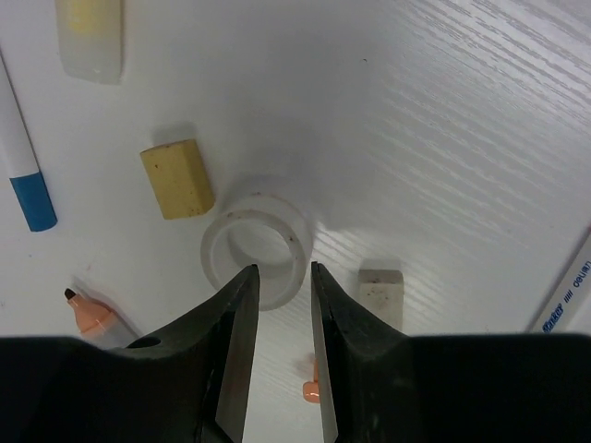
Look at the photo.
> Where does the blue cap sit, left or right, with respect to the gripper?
left
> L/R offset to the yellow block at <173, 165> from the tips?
4.8 cm left, roughly.
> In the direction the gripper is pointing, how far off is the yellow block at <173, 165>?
Something like 3.9 cm.
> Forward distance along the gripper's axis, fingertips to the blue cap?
Around 5.0 cm to go.
